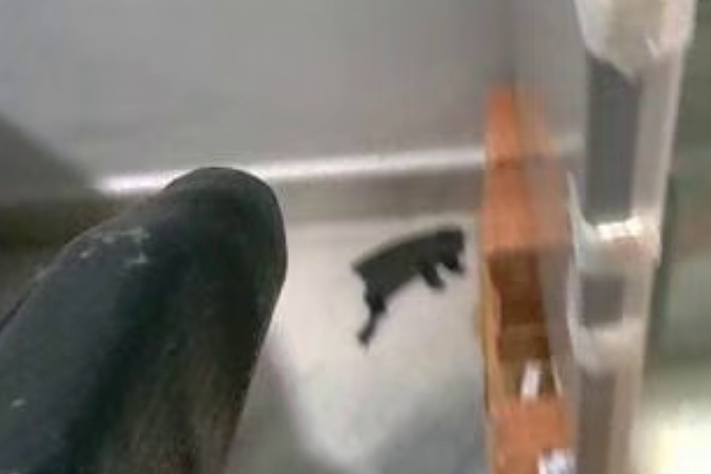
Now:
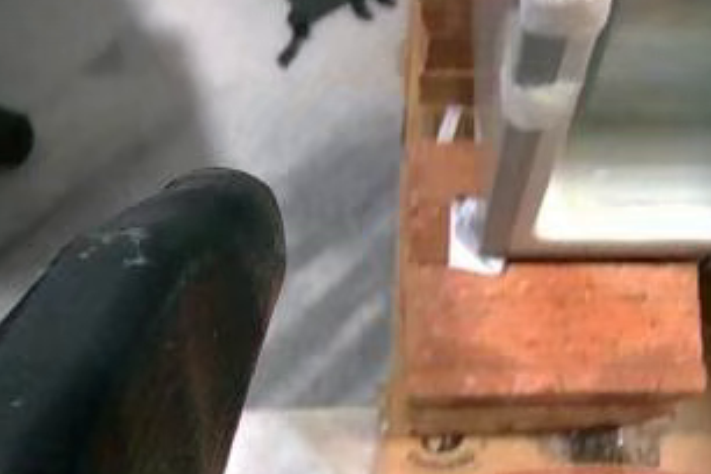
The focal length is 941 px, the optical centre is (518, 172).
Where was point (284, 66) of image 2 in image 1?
[365, 343]
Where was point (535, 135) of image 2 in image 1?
[610, 378]
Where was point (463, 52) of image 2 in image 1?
[534, 307]
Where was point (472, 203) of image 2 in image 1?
[560, 457]
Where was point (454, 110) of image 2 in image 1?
[533, 366]
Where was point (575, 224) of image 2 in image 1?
[666, 466]
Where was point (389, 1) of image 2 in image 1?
[458, 268]
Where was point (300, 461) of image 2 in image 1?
out of view
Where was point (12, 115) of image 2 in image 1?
hidden
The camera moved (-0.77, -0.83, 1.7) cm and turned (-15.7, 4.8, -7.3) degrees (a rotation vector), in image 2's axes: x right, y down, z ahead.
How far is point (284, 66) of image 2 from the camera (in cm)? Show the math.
Match in image 1: (365, 343)
Lens distortion: small
Without the rotation = (365, 343) rotated by (15.7, -4.8, 7.3) degrees = (280, 58)
Shift in y = 58 - 66 = -8 px, too small to triangulate
Depth by eye ≈ 87.6 cm
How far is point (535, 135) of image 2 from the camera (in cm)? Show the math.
Match in image 1: (610, 378)
Lens distortion: small
Without the rotation = (610, 378) rotated by (15.7, -4.8, 7.3) degrees = (519, 122)
Shift in x = 519 - 535 = -16 px
Pixels from centre = 519 - 518 = 1 px
Depth = (focal length × move right - pixels from centre × move ahead) / shift = (941 × (-0.77) - 1 × 1.7) / (-16) = (-724.57 - 1.7) / (-16) = -726.27 / (-16) = 45.4 cm
